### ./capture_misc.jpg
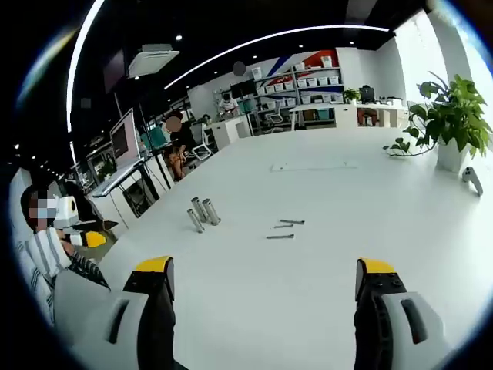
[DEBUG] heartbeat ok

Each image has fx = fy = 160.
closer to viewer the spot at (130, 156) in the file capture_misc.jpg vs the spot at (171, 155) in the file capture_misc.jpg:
the spot at (130, 156) in the file capture_misc.jpg
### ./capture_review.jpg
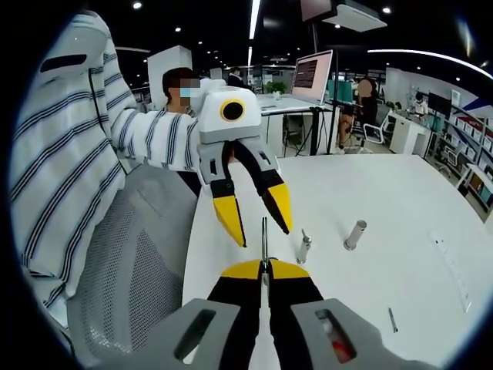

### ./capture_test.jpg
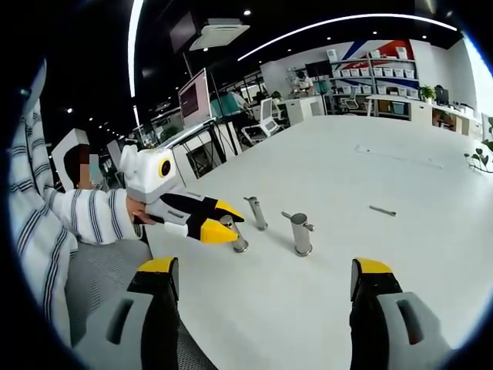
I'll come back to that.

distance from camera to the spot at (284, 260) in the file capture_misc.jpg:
0.249 m
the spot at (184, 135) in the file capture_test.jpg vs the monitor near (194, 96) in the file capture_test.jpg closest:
the spot at (184, 135) in the file capture_test.jpg
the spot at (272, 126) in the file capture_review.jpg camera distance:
1.856 m
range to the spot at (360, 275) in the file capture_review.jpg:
0.214 m
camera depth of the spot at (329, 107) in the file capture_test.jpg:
4.036 m
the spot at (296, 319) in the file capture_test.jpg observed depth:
0.136 m
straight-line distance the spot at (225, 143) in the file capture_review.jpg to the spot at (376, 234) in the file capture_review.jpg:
0.343 m
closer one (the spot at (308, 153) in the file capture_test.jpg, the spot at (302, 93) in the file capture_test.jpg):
the spot at (308, 153) in the file capture_test.jpg
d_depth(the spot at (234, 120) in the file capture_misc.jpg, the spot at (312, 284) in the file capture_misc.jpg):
3.333 m
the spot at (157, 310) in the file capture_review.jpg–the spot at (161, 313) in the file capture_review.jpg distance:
0.010 m
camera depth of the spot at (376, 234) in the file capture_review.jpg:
0.275 m
